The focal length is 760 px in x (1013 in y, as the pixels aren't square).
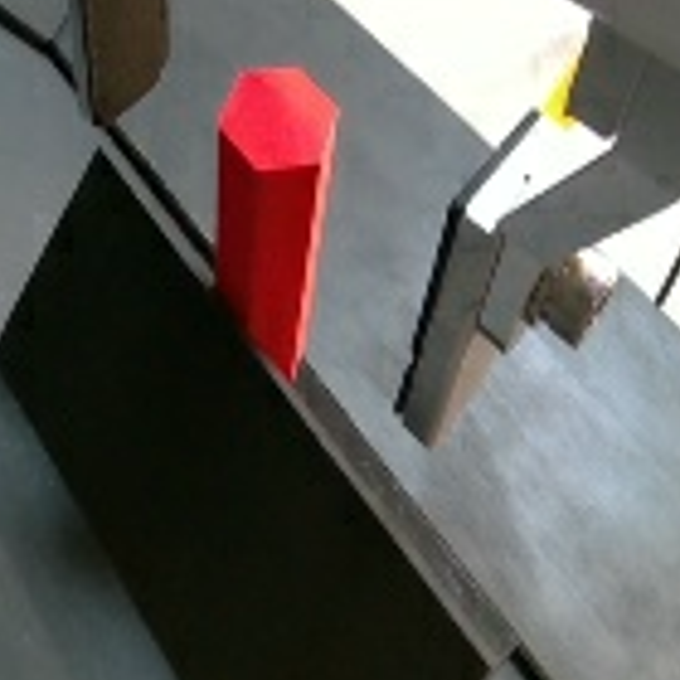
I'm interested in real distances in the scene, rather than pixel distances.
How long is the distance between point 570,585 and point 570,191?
11.91 inches

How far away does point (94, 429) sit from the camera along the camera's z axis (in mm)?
165

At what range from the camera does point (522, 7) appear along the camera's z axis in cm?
59.5

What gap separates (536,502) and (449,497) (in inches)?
1.71

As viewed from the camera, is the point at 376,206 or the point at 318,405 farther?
the point at 376,206

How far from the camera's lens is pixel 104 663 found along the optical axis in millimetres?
137

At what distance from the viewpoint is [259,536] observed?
14.8 centimetres

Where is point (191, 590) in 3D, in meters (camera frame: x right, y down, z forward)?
(-0.030, 0.039, 0.153)

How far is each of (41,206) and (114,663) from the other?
0.596ft

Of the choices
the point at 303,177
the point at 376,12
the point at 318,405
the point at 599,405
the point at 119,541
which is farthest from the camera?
the point at 376,12

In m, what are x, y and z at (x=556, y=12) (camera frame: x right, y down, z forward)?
(0.155, -0.179, 0.592)

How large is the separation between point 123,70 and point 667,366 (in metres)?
0.376

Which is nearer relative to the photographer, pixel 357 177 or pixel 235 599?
pixel 235 599

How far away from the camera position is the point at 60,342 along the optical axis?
0.171 metres

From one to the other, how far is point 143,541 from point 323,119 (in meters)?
0.075

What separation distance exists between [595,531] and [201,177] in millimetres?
260

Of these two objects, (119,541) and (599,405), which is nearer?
(119,541)

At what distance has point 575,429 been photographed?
1.368 ft

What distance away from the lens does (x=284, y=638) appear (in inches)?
5.70

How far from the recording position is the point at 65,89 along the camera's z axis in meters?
0.463

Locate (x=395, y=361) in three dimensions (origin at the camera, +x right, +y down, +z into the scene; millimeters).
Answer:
(28, 9, 416)

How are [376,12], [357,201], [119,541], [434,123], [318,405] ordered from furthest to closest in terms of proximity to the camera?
[376,12] → [434,123] → [357,201] → [318,405] → [119,541]

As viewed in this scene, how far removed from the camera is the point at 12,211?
0.254m
